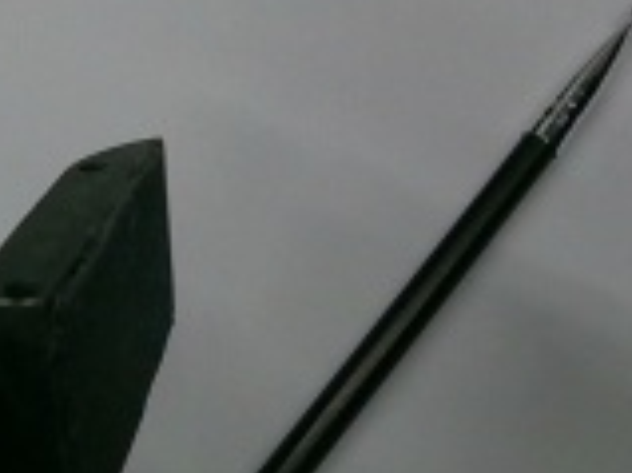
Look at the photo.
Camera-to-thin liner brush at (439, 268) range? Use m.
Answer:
Approximately 0.130 m.
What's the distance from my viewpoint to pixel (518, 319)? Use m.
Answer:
I'd estimate 0.128 m.
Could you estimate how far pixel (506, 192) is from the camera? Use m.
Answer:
0.135 m from the camera.
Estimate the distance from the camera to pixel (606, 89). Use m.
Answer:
Maybe 0.142 m.
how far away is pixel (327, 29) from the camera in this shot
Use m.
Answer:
Looks like 0.148 m.
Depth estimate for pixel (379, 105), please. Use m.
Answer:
That's 0.142 m.
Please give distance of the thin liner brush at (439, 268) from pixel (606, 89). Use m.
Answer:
Approximately 0.044 m.
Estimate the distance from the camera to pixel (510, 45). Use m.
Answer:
It's roughly 0.146 m from the lens.
